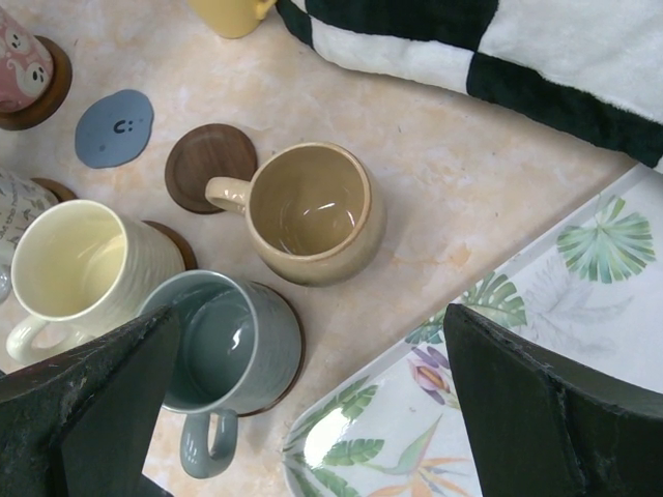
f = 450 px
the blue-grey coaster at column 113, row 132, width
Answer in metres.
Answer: 0.085 m
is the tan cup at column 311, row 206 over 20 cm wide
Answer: no
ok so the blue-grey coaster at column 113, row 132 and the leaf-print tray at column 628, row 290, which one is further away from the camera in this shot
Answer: the blue-grey coaster
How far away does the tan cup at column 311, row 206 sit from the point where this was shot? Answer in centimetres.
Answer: 36.9 cm
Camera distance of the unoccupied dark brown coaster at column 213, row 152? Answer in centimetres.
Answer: 41.7 cm
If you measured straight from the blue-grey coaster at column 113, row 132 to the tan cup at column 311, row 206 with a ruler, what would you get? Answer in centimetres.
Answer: 23.0 cm
